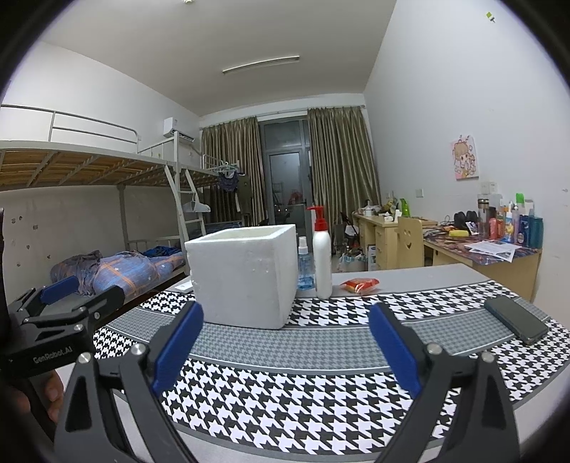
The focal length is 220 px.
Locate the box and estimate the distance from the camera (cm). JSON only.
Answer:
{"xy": [246, 276], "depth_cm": 34.4}

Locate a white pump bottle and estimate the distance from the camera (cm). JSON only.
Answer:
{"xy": [321, 256], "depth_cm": 44.5}

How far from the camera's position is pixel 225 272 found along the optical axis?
0.35m

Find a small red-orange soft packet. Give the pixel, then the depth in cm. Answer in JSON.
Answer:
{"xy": [360, 285], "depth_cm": 46.2}

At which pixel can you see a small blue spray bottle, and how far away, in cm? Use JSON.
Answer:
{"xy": [305, 265], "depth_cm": 52.5}

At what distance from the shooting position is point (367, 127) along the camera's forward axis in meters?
3.49

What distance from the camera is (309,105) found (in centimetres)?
357.3

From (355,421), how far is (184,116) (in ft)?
15.12

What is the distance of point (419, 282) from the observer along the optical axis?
468 millimetres

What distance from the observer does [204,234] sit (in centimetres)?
223.1

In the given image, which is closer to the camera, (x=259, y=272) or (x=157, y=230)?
(x=259, y=272)

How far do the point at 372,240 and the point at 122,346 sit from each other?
2721mm

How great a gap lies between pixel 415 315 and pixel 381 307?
31.6 cm

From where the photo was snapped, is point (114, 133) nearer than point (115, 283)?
No

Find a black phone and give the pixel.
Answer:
[515, 319]

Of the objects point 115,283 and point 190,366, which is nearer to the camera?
point 190,366

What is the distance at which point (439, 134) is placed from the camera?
1.36m

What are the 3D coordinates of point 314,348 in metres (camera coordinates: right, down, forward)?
(0.043, 0.157, 0.294)

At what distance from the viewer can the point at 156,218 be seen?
2818 millimetres

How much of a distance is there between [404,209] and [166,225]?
3.38 meters

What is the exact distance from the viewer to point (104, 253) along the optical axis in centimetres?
186.1

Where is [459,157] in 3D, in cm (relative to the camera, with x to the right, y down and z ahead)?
(129.7, -63.0, 114.8)
